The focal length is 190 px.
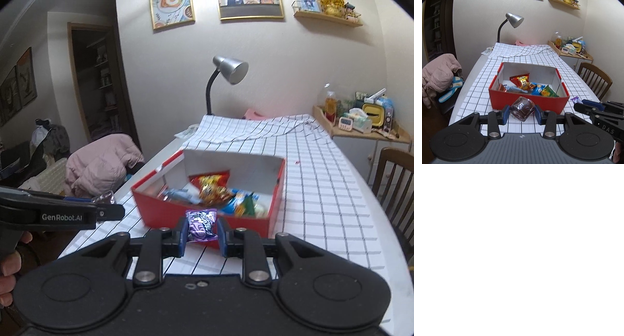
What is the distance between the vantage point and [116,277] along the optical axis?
53mm

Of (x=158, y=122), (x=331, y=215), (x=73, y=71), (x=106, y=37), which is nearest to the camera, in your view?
(x=331, y=215)

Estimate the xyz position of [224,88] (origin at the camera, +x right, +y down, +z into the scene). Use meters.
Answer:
(0.129, -0.544, 1.113)

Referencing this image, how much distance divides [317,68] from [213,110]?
0.731 meters

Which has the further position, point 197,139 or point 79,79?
point 79,79

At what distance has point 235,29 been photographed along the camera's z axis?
89.9 cm

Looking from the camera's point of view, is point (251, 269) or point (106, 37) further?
point (106, 37)

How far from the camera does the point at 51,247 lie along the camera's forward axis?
47.90 inches

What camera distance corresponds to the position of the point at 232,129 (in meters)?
0.978

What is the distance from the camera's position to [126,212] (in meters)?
0.487

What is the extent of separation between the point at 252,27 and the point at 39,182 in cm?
205.2

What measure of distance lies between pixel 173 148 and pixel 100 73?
3.192 m

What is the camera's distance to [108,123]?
3324 mm

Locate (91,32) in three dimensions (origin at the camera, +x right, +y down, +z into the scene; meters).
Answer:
(-1.659, -2.120, 1.890)

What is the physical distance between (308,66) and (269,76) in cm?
26.6

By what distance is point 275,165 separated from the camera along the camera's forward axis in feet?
1.413

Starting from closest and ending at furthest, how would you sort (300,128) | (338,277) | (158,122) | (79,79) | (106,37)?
(338,277)
(300,128)
(158,122)
(106,37)
(79,79)

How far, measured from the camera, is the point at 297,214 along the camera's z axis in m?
0.398

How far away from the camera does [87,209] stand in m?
0.127

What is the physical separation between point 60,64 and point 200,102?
173.0 centimetres

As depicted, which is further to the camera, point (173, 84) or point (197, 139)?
point (173, 84)

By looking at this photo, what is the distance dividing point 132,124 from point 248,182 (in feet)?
8.710

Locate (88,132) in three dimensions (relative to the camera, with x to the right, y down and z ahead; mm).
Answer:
(-1401, -535, 2020)
